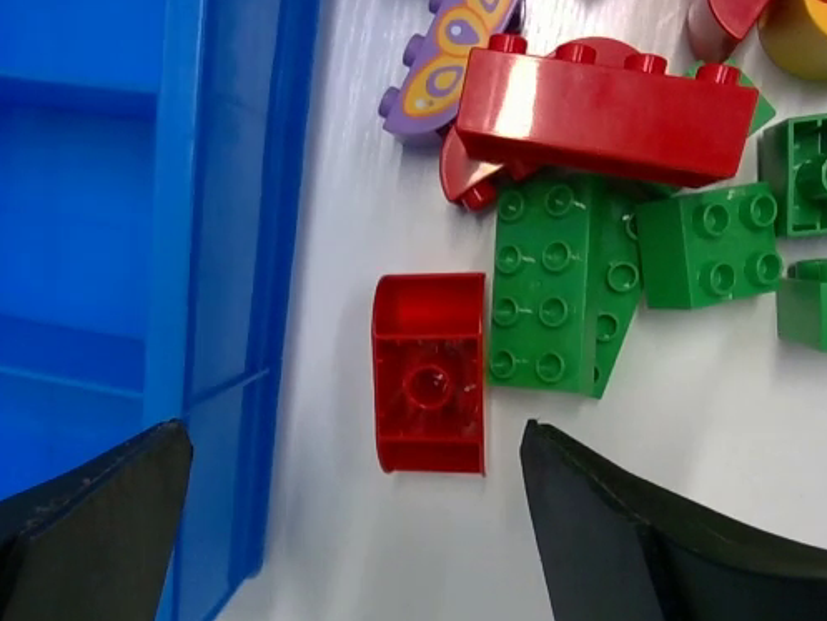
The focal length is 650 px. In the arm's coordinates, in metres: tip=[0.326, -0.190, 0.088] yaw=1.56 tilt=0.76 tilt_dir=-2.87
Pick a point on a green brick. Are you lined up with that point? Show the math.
Green brick: at (706, 243)
Going straight down, the gripper lands at: (397, 402)
Error right in the picture ≈ 0.084 m
Error up in the picture ≈ 0.046 m
Picture right, in the arm's axes = (cos(yaw), sin(yaw)) = (cos(1.56), sin(1.56)) = (0.011, 1.000)
Picture up, in the arm's axes = (-sin(yaw), cos(yaw)) = (-1.000, 0.011)
Move = error right × picture right + error up × picture up = 0.084 × (0.011, 1.000) + 0.046 × (-1.000, 0.011) = (-0.045, 0.085) m
New position = tip + move = (0.326, -0.190) + (-0.045, 0.085) = (0.281, -0.105) m
Length of the move = √((-0.045)² + 0.085²) = 0.096 m
Lined up (within 0.02 m)? 0.096 ≥ 0.02, so no
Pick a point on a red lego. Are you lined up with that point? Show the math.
Red lego: at (426, 313)
Going straight down, the gripper lands at: (397, 402)
Error right in the picture ≈ 0.005 m
Error up in the picture ≈ 0.025 m
Picture right, in the arm's axes = (cos(yaw), sin(yaw)) = (cos(1.56), sin(1.56)) = (0.011, 1.000)
Picture up, in the arm's axes = (-sin(yaw), cos(yaw)) = (-1.000, 0.011)
Move = error right × picture right + error up × picture up = 0.005 × (0.011, 1.000) + 0.025 × (-1.000, 0.011) = (-0.025, 0.005) m
New position = tip + move = (0.326, -0.190) + (-0.025, 0.005) = (0.301, -0.185) m
Length of the move = √((-0.025)² + 0.005²) = 0.025 m
Lined up (within 0.02 m)? 0.025 ≥ 0.02, so no
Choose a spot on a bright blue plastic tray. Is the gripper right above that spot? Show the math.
Bright blue plastic tray: at (74, 134)
Going straight down, the gripper lands at: (397, 402)
Error right in the picture ≈ -0.129 m
Error up in the picture ≈ 0.089 m
Picture right, in the arm's axes = (cos(yaw), sin(yaw)) = (cos(1.56), sin(1.56)) = (0.011, 1.000)
Picture up, in the arm's axes = (-sin(yaw), cos(yaw)) = (-1.000, 0.011)
Move = error right × picture right + error up × picture up = -0.129 × (0.011, 1.000) + 0.089 × (-1.000, 0.011) = (-0.090, -0.128) m
New position = tip + move = (0.326, -0.190) + (-0.090, -0.128) = (0.236, -0.318) m
Length of the move = √((-0.090)² + (-0.128)²) = 0.156 m
Lined up (within 0.02 m)? 0.156 ≥ 0.02, so no
